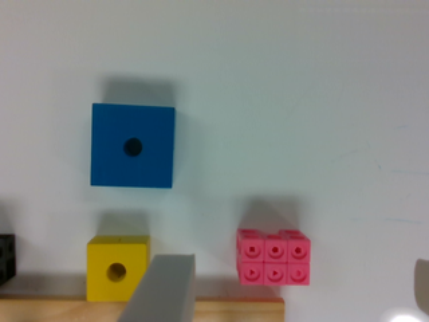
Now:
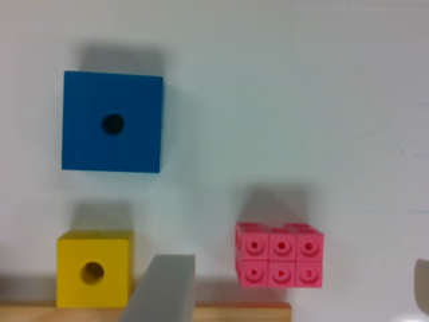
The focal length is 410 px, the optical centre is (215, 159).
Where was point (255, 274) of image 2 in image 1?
[253, 273]
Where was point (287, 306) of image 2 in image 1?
[281, 301]
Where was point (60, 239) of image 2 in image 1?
[89, 243]
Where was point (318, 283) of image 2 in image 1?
[306, 281]
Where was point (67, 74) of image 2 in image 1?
[95, 106]
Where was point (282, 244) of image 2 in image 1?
[275, 249]
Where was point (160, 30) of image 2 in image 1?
[172, 65]
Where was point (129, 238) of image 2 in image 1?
[146, 242]
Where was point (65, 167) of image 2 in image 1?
[93, 183]
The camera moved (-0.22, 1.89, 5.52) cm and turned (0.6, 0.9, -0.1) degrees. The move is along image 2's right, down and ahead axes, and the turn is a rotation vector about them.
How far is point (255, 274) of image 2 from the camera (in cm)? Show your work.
Match in image 1: (253, 273)
Lens distortion: small
Without the rotation = (253, 273) rotated by (-0.6, -0.9, 0.1) degrees = (246, 278)
Disparity in x = 246 - 255 = -9 px, too small to triangulate
Depth by eye ≈ 29.6 cm
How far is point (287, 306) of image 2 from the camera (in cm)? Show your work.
Match in image 1: (281, 301)
Lens distortion: small
Without the rotation = (281, 301) rotated by (-0.6, -0.9, 0.1) degrees = (274, 306)
Disparity in x = 274 - 287 = -13 px
Pixels from centre = 274 - 215 = 59 px
Depth = (focal length * move right - pixels from centre * move ahead) / disparity = (410 * (-0.22) - 59 * 5.52) / (-13) = (-90.2 - 325.68) / (-13) = -415.88 / (-13) = 32.0 cm
